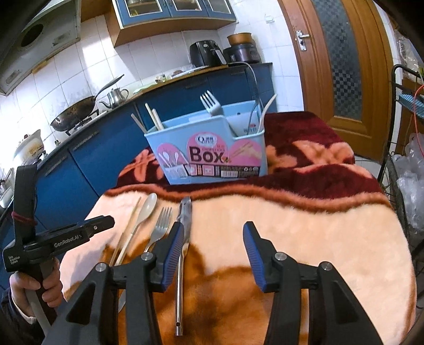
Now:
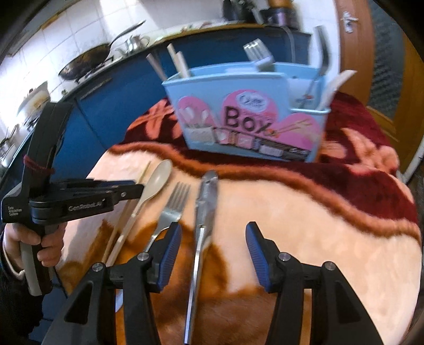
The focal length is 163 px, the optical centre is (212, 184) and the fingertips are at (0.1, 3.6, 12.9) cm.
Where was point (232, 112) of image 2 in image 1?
[194, 150]
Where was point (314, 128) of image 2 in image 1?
[255, 147]
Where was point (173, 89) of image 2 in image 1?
[152, 139]
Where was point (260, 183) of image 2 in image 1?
[222, 198]
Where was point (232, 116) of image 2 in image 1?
[195, 153]
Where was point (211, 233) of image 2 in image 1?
[189, 237]
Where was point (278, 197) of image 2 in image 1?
[236, 204]
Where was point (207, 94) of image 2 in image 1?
[176, 140]
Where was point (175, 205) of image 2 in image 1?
[162, 223]
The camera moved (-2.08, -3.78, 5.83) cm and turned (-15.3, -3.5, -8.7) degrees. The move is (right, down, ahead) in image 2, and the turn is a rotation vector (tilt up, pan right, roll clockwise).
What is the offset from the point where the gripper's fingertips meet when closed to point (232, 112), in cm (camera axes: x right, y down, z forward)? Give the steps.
In image 1: (194, 150)
Lens distortion: small
With the camera's turn undone = (194, 150) rotated by (15.3, 3.5, 8.7) degrees = (212, 99)
Shift in x = 212 - 232 = -20 px
Pixels from centre = 212 - 212 = 0 px
Depth = (focal length · move right - pixels from centre · move ahead) / shift = (163 · (-2.08) - 0 · 5.83) / (-20) = (-339.04 - 0) / (-20) = -339.04 / (-20) = 17.0 cm
Right of the camera ≈ 2.2 cm
Down from the camera ≈ -8.0 cm
Offset = (right, down, depth) - fingertips = (2.2, -8.0, 17.0) - (0.1, 3.6, 12.9) = (2.1, -11.6, 4.1) cm
Between the fingers? no
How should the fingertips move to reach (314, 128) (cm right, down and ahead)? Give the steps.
In image 1: (255, 147)
Lens distortion: too large to triangulate
Depth by eye ≈ 14.1 cm
Right of the camera ≈ 10.8 cm
Down from the camera ≈ -6.0 cm
Offset = (right, down, depth) - fingertips = (10.8, -6.0, 14.1) - (0.1, 3.6, 12.9) = (10.7, -9.6, 1.2) cm
Between the fingers? no
